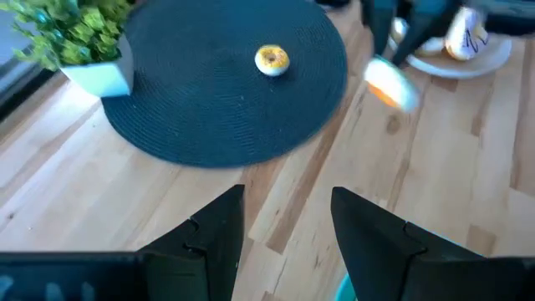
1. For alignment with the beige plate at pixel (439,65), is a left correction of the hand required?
No
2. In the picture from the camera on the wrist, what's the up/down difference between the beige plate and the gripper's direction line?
4.1 centimeters up in the tool frame.
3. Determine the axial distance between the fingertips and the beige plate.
33.9 centimeters along the approach axis.
